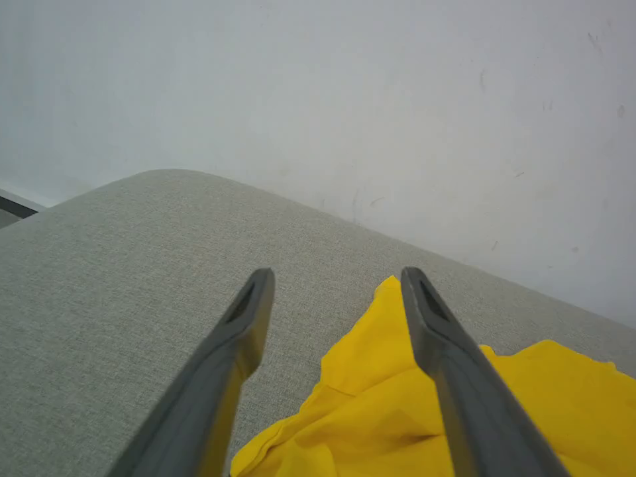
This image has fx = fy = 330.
* **wall pixel:** [391, 99]
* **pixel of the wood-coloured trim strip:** Wood-coloured trim strip not found
